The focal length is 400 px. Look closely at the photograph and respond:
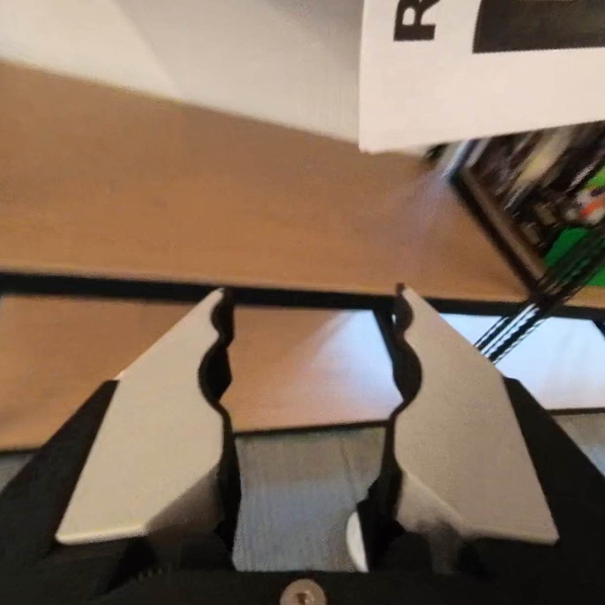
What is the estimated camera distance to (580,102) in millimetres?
261

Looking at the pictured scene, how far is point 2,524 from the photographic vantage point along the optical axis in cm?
6.3

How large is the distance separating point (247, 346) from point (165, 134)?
65.3 centimetres

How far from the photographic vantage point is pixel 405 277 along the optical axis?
2.709 ft

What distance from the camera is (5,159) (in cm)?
70.2

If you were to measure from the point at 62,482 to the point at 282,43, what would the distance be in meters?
1.14

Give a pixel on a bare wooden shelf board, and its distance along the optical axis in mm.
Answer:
(149, 184), 772 mm

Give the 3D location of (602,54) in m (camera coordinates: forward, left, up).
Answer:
(0.246, -0.183, 0.149)

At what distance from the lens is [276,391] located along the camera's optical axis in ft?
4.00

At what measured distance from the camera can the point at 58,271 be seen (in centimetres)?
58.8

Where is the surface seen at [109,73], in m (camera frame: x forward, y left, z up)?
(0.990, 0.451, 0.532)

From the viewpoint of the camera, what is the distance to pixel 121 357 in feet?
3.77

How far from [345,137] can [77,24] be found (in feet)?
2.24

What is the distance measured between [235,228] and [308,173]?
1.040ft

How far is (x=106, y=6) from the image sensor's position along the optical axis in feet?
2.95
